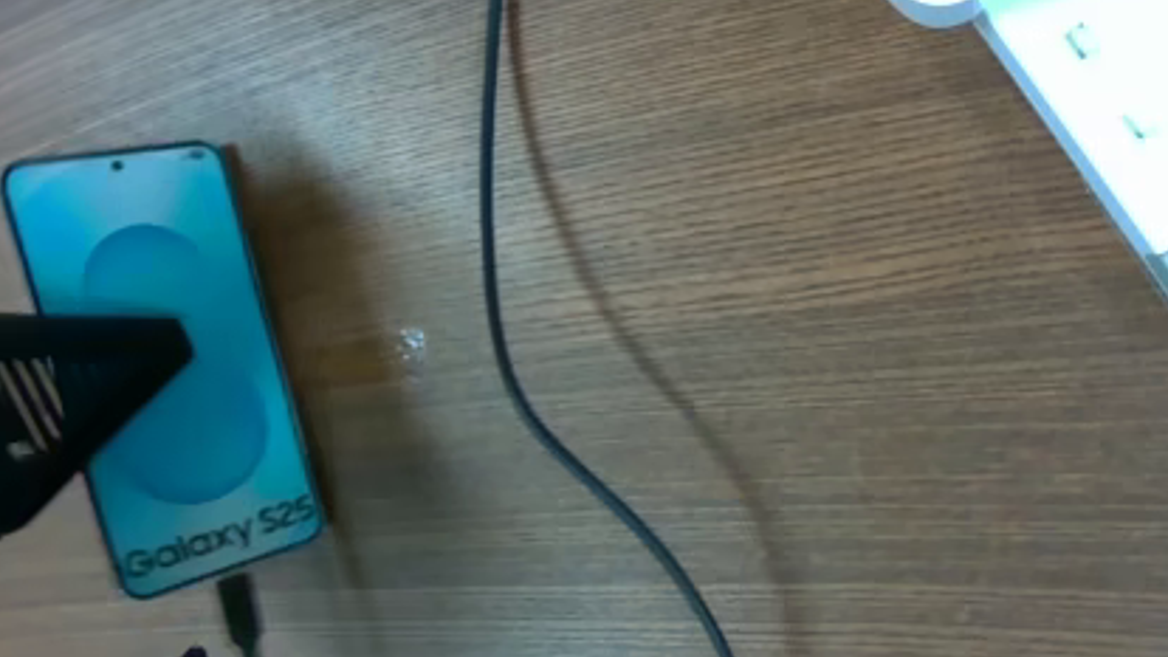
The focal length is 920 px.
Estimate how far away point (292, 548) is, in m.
0.326
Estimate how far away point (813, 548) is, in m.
0.273
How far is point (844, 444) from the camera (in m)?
0.265
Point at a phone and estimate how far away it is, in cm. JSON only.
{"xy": [125, 218], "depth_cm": 30.1}
